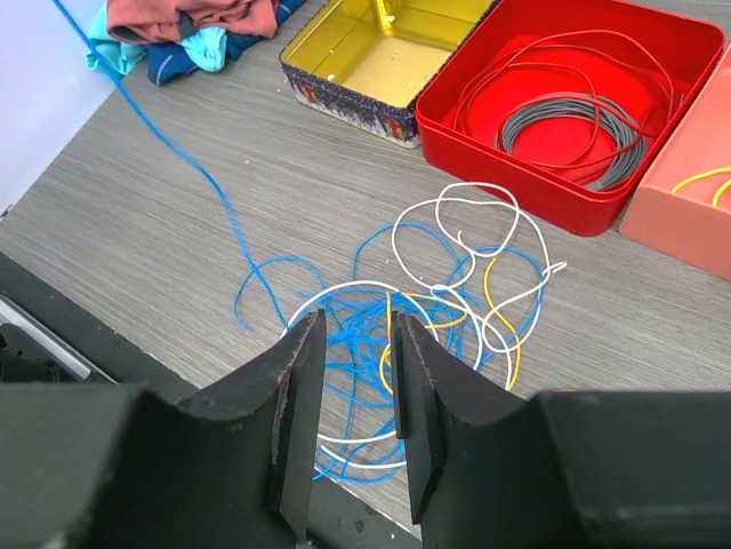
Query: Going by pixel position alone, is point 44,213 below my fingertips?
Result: no
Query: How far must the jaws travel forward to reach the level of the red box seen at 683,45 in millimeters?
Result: 298 millimetres
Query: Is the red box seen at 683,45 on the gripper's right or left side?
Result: right
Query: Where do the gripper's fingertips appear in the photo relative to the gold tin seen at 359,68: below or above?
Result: below
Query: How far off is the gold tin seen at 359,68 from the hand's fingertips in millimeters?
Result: 428 millimetres
